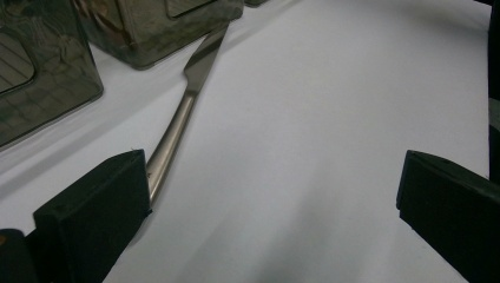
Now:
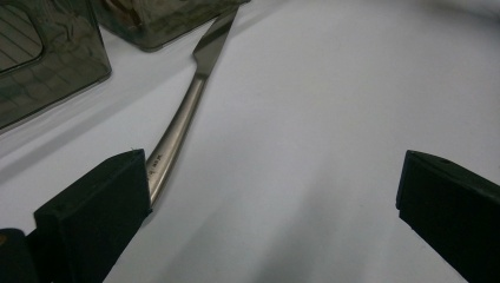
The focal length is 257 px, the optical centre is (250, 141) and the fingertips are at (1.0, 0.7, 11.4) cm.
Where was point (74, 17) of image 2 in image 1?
[67, 39]
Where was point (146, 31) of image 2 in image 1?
[138, 49]
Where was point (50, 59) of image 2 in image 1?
[42, 80]
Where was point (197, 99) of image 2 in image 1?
[187, 116]
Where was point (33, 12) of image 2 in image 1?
[25, 38]
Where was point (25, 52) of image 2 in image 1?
[21, 74]
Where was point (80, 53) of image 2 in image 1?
[73, 73]
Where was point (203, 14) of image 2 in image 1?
[194, 32]
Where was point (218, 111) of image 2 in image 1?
[209, 127]
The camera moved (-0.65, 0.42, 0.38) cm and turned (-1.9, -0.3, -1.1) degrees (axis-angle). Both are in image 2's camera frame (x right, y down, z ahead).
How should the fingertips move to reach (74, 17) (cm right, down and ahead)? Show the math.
Same point in image 1: (67, 39)
Lens distortion: small
Without the rotation = (67, 39) rotated by (1.9, 0.3, 1.1) degrees = (69, 26)
Disparity in y = 26 - 17 = 9 px, too small to triangulate
Depth by eye ~ 14.2 cm
Right of the camera ~ -9.8 cm
Down from the camera ~ -7.0 cm
Offset = (right, down, depth) - fingertips = (-9.8, -7.0, 14.2) - (1.0, 0.7, 11.4) = (-10.8, -7.7, 2.8) cm
If I closed now, would that point be between the fingertips? no
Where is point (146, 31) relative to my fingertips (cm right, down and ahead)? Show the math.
Same point in image 1: (138, 49)
Lens distortion: small
Without the rotation = (138, 49) rotated by (1.9, 0.3, 1.1) degrees = (140, 37)
Disparity in x = 140 - 146 = -6 px, too small to triangulate
Depth by eye ~ 19.1 cm
Right of the camera = (x - centre x) * depth / focal length = (146 - 250) * 19.1 / 257 = -7.7 cm
Down from the camera = (y - centre y) * depth / focal length = (31 - 141) * 19.1 / 257 = -8.2 cm
Offset = (right, down, depth) - fingertips = (-7.7, -8.2, 19.1) - (1.0, 0.7, 11.4) = (-8.7, -8.9, 7.7) cm
If I closed now, would that point be between the fingertips? no
